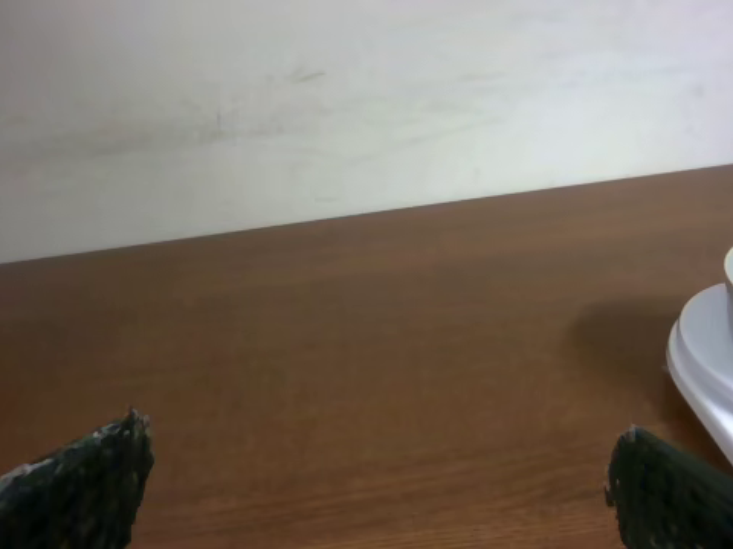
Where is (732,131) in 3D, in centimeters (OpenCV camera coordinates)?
(45.0, -17.5, 58.3)

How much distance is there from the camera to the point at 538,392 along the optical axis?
32.7cm

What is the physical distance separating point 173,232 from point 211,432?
362 millimetres

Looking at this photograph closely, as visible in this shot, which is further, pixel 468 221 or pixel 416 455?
pixel 468 221

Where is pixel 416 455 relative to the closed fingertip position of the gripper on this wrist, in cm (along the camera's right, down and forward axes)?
(2.7, 7.6, 20.5)

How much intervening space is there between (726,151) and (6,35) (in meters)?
0.829

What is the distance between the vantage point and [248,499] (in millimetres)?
291

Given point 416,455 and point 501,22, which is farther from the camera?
point 501,22

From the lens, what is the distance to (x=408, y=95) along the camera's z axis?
1.836 ft

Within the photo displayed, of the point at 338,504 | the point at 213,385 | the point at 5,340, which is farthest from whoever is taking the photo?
the point at 5,340

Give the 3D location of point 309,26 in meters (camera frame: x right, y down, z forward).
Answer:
(-0.060, -0.262, 0.525)

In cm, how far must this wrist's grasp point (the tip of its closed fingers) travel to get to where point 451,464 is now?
21.6

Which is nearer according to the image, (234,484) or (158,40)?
(234,484)

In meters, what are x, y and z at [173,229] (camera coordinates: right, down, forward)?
(-0.242, -0.057, 0.634)

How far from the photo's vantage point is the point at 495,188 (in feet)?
2.020

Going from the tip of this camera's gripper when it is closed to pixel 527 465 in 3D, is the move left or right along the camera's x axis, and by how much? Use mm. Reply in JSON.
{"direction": "right", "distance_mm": 90}

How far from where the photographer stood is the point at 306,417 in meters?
0.342

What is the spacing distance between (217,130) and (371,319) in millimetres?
306

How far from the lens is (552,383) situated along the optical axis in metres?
0.332

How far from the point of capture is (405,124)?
57.6 cm

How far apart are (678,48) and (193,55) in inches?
21.09

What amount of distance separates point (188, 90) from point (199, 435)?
1.267ft

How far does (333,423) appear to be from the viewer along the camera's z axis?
33.3 centimetres

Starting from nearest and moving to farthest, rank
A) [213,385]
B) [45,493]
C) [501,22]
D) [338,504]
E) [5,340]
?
[45,493]
[338,504]
[213,385]
[5,340]
[501,22]

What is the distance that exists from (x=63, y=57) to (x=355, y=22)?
12.21 inches

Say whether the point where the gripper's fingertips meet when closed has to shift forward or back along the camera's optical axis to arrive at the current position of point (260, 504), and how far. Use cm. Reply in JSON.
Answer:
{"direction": "forward", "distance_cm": 19.3}

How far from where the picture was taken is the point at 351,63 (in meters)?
0.543
